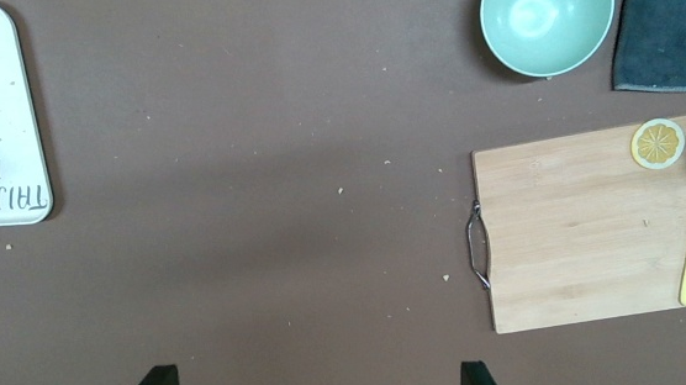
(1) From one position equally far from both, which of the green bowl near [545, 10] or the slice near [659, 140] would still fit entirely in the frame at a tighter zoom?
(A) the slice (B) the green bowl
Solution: (A) the slice
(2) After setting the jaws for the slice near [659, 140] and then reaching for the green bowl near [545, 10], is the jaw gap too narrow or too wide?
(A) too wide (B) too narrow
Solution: (B) too narrow
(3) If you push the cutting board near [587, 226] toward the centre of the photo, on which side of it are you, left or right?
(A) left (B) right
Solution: (B) right
